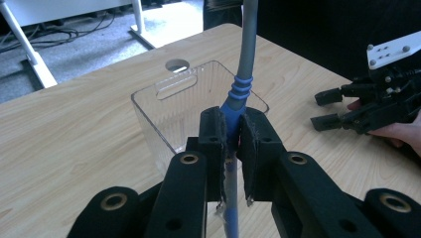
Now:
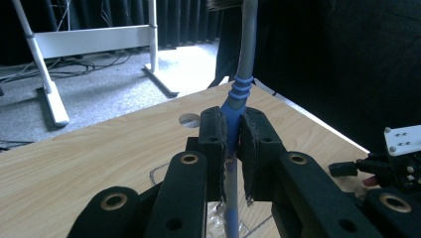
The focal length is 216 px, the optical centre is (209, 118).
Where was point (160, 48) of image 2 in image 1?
[144, 7]
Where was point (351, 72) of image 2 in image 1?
[346, 13]
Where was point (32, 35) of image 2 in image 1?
out of view
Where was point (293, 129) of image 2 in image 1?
[281, 66]
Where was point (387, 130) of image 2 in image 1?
[370, 47]
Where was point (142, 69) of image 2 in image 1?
[128, 32]
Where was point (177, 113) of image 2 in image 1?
[163, 60]
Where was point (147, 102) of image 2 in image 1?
hidden
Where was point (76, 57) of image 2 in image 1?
[57, 24]
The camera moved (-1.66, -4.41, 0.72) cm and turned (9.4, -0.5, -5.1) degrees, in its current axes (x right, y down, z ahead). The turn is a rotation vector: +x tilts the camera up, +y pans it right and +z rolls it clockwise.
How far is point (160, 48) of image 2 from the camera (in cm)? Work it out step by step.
Match in image 1: (144, 7)
Lens distortion: small
With the camera's turn undone = (144, 7) rotated by (-9.4, 0.5, 5.1) degrees = (158, 44)
Disparity in y = 44 - 48 = -4 px, too small to triangulate
Depth ≈ 221.3 cm
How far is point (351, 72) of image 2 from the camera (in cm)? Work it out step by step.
Match in image 1: (346, 13)
Lens distortion: small
With the camera's turn undone = (346, 13) rotated by (-9.4, 0.5, 5.1) degrees = (347, 65)
Disparity in y = 65 - 72 = -7 px, too small to triangulate
Depth ≈ 109.9 cm
